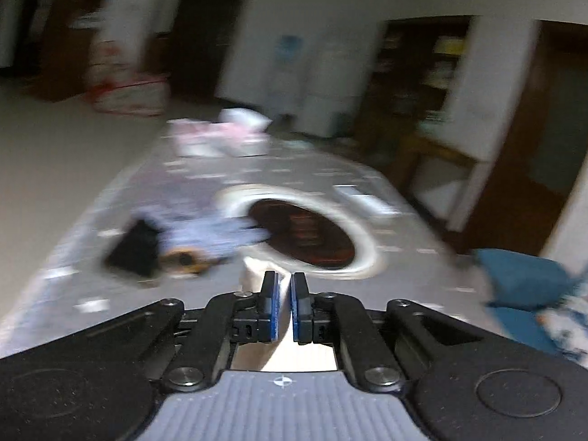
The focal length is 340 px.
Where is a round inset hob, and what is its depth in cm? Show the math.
Location: (301, 234)
Edges: (248, 213), (354, 254)
Size in pixels = sqrt((354 - 248)^2 + (254 - 213)^2) = 114 px
True size ≈ 20.9 cm
Distance from the camera = focal length * true size / size in pixels = 340 * 20.9 / 114 = 62.3 cm
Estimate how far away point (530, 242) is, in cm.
183.5
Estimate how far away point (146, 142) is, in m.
2.666
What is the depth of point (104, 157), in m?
2.169
